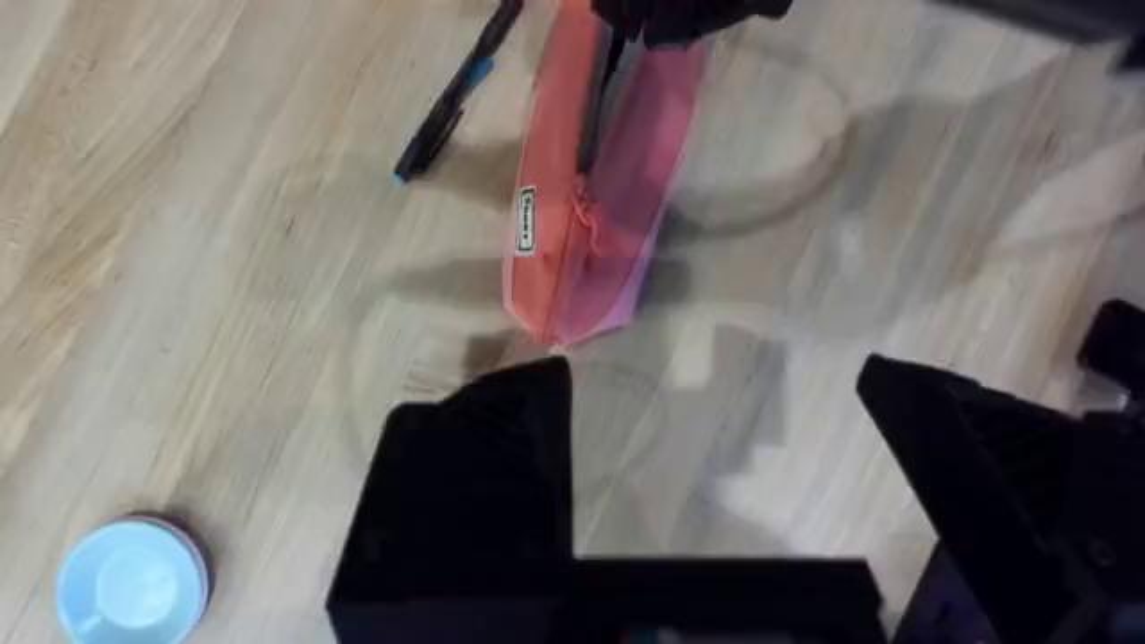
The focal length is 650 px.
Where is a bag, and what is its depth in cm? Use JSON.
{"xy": [591, 197], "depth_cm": 30.5}
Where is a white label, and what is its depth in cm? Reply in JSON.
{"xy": [528, 222], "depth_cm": 34.0}
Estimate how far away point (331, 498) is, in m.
0.39
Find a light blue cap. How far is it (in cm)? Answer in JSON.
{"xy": [124, 582], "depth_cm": 37.0}
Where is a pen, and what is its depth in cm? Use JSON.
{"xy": [444, 117], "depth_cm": 38.3}
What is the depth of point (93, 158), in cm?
38.2
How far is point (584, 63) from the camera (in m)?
0.31
